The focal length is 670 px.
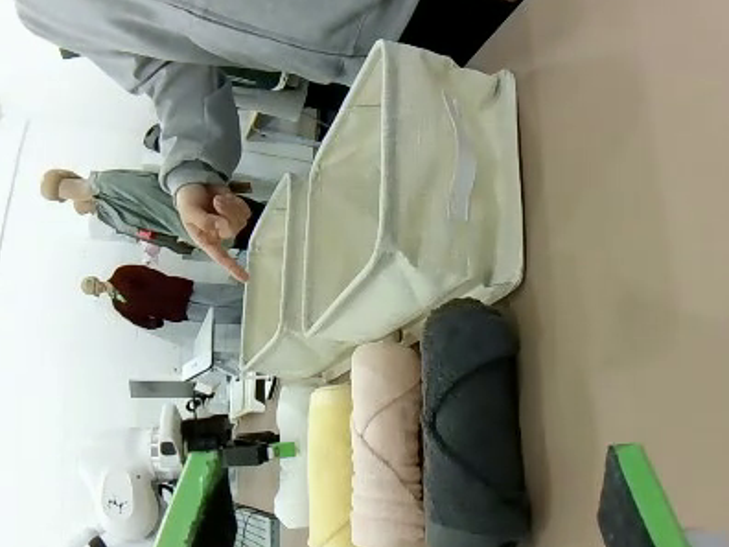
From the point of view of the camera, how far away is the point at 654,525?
104 millimetres

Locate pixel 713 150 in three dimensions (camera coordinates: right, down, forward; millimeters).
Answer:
(207, -76, 359)

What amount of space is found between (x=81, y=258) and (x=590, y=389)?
5.333 meters

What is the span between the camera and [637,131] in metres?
0.429

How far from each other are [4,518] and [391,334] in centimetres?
471.8

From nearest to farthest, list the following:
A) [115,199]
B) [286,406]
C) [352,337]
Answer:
1. [352,337]
2. [286,406]
3. [115,199]

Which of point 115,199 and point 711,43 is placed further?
point 115,199

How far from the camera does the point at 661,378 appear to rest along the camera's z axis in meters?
0.379

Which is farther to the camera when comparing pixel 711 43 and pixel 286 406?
pixel 286 406

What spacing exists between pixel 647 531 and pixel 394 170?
43.6cm

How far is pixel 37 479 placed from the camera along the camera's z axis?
173.59 inches

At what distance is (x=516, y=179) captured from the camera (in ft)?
1.829

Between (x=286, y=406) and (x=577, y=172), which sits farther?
(x=286, y=406)

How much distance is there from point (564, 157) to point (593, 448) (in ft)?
0.754

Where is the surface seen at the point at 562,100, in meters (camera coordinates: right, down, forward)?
(0.162, -0.145, 0.525)

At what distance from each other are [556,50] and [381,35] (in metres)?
0.314

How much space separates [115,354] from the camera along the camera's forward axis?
5.025 m

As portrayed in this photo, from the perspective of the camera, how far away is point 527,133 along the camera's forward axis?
0.569 m

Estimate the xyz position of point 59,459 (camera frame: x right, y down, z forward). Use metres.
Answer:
(-2.307, 1.361, 4.537)

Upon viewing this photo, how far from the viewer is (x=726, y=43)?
1.158 feet

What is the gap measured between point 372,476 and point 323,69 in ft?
1.649

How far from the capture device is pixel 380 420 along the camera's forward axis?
0.657 m

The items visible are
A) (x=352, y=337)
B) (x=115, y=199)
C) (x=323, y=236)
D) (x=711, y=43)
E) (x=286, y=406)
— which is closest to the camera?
(x=711, y=43)
